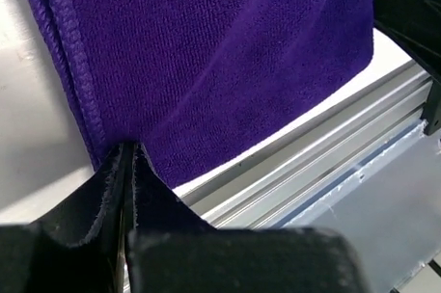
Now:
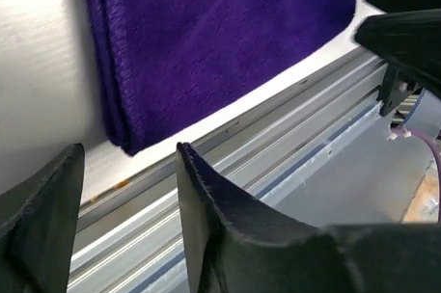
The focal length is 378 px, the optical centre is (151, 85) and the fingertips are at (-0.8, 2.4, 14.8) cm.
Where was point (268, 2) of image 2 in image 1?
[265, 64]
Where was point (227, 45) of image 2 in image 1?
[220, 109]
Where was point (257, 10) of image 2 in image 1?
[253, 71]
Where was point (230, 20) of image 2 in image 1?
[220, 87]
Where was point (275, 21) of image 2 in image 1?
[276, 78]
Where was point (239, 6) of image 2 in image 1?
[231, 72]
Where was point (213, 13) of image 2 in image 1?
[199, 86]
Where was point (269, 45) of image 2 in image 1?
[272, 101]
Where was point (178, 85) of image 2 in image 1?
[164, 151]
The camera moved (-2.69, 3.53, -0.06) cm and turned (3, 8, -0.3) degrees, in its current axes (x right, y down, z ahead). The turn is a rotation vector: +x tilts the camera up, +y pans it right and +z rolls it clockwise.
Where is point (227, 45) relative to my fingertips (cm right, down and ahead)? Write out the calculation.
Match in image 1: (220, 109)
Lens distortion: small
With the camera's turn undone = (220, 109) rotated by (-3, -8, 0.3) degrees = (166, 129)
Disparity in y = 129 − 45 = 84 px
Pixels from centre = 129 − 85 = 44 px
Depth = (focal length × move down − pixels from centre × move ahead) / disparity = (378 × 3.53 − 44 × (-0.06)) / 84 = (1334.34 − (-2.64)) / 84 = 1336.98 / 84 = 15.9 cm
Right of the camera = (x − centre x) × depth / focal length = (227 − 151) × 15.9 / 378 = 3.2 cm
Down from the camera = (y − centre y) × depth / focal length = (45 − 85) × 15.9 / 378 = -1.7 cm
From the fingertips = (right, down, depth) − fingertips = (3.2, -1.7, 15.9) − (-0.8, 2.4, 14.8) = (4.0, -4.1, 1.1) cm
Between the fingers? no
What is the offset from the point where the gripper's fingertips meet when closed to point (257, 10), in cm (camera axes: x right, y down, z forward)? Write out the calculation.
Match in image 1: (253, 71)
Lens distortion: small
With the camera's turn undone = (253, 71) rotated by (-3, -8, 0.3) degrees = (198, 91)
Disparity in y = 91 − 10 = 81 px
Pixels from centre = 91 − 85 = 6 px
Depth = (focal length × move down − pixels from centre × move ahead) / disparity = (378 × 3.53 − 6 × (-0.06)) / 81 = (1334.34 − (-0.36)) / 81 = 1334.7 / 81 = 16.5 cm
Right of the camera = (x − centre x) × depth / focal length = (257 − 151) × 16.5 / 378 = 4.6 cm
Down from the camera = (y − centre y) × depth / focal length = (10 − 85) × 16.5 / 378 = -3.3 cm
From the fingertips = (right, down, depth) − fingertips = (4.6, -3.3, 16.5) − (-0.8, 2.4, 14.8) = (5.4, -5.7, 1.7) cm
Between the fingers? no
